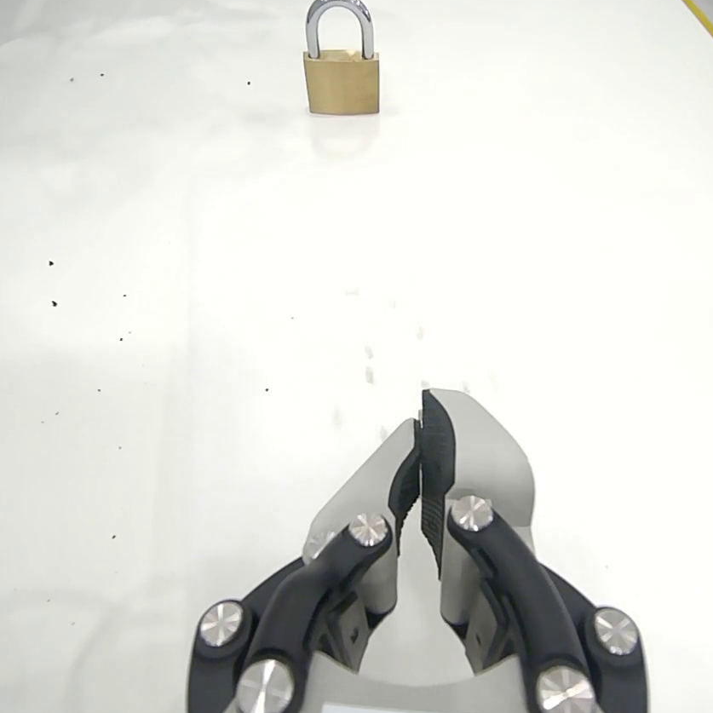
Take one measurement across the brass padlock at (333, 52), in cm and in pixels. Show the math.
True size ≈ 4.0 cm
Edge pixels: (305, 52), (374, 52)
Size in pixels = 374 − 305 = 69 px
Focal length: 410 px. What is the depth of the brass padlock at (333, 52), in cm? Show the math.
Distance from the camera = focal length × true size / size in pixels = 410 × 4.0 / 69 = 23.8 cm
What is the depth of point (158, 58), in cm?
27.7
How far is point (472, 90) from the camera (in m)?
0.279
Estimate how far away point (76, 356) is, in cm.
19.3
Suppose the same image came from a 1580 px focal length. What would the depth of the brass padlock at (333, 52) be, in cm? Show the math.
Distance from the camera = focal length × true size / size in pixels = 1580 × 4.0 / 69 = 91.6 cm
